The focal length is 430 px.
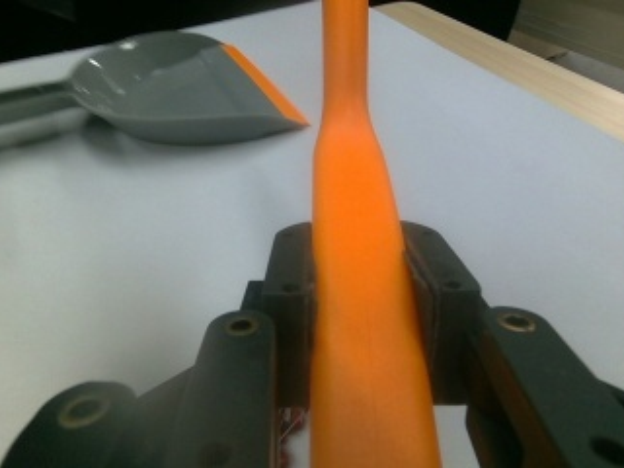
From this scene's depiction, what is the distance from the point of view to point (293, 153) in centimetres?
28.9

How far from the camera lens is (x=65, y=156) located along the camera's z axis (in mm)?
304

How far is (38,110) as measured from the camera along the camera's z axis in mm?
296

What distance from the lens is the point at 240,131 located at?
29.6cm

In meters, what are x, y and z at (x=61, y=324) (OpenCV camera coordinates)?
(-0.118, 0.043, 0.200)

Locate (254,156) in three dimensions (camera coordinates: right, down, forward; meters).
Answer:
(-0.039, -0.053, 0.290)

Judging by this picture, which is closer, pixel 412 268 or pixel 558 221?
pixel 412 268

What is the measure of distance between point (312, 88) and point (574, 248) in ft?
0.773

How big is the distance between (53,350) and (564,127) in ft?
1.096

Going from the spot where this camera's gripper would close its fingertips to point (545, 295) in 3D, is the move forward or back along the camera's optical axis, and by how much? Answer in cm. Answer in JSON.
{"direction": "forward", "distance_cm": 8.2}

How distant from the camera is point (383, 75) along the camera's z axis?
1.206ft

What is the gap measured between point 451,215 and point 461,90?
6.05 inches

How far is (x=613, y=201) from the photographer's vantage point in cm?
23.6

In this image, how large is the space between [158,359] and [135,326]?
0.023m

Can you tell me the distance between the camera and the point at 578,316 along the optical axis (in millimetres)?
186

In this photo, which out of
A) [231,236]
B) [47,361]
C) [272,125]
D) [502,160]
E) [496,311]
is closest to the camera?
[496,311]

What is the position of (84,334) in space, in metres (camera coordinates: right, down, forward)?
(-0.104, 0.046, 0.195)

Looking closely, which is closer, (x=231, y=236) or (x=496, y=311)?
(x=496, y=311)

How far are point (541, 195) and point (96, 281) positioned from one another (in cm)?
24.9

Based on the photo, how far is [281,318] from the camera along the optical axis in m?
0.077

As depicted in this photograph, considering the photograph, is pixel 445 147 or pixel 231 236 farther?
pixel 445 147

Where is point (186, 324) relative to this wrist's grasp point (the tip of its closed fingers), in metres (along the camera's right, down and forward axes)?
(-0.068, 0.035, 0.084)

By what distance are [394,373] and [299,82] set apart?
33.4 cm

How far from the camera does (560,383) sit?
0.054 metres

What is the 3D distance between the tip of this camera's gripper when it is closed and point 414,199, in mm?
147

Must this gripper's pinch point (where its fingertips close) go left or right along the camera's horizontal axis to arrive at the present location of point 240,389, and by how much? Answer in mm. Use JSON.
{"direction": "left", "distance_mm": 20}

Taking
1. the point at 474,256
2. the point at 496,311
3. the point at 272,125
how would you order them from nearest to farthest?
1. the point at 496,311
2. the point at 474,256
3. the point at 272,125
